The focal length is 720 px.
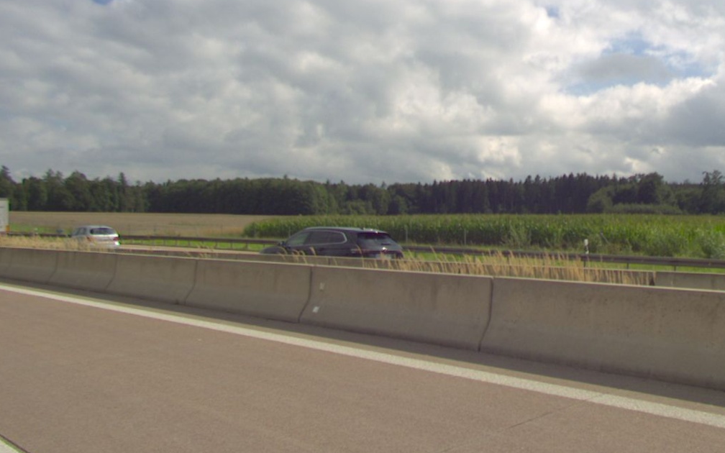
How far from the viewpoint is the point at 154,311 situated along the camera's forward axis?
12659 mm

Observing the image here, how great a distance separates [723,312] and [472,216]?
58.7 meters

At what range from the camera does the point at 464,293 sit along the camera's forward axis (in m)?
8.31

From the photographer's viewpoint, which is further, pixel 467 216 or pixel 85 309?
pixel 467 216

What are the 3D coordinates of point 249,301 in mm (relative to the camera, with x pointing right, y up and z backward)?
(-1693, -1137, -11743)

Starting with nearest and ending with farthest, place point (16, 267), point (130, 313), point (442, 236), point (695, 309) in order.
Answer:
point (695, 309) < point (130, 313) < point (16, 267) < point (442, 236)

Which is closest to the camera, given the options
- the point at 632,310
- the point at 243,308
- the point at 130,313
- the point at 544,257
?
the point at 632,310

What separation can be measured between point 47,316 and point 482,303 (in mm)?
7803

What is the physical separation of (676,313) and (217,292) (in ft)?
27.3

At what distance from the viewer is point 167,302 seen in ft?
45.4

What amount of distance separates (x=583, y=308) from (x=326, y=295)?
4.32 m

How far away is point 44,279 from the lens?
1912cm

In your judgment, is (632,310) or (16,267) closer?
(632,310)

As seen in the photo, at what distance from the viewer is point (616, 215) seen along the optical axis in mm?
49993

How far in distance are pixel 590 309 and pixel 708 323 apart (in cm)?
123

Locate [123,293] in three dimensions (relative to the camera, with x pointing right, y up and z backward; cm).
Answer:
(-464, -128, -1533)

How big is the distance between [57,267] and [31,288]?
77cm

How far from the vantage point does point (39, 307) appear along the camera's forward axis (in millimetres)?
14072

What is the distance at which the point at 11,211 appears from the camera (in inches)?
2810

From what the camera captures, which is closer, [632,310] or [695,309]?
[695,309]

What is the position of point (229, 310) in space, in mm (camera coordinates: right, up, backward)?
(-2072, -1299, -12104)

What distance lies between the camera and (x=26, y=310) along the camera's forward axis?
1366 cm

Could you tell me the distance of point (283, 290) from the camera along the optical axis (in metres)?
11.3
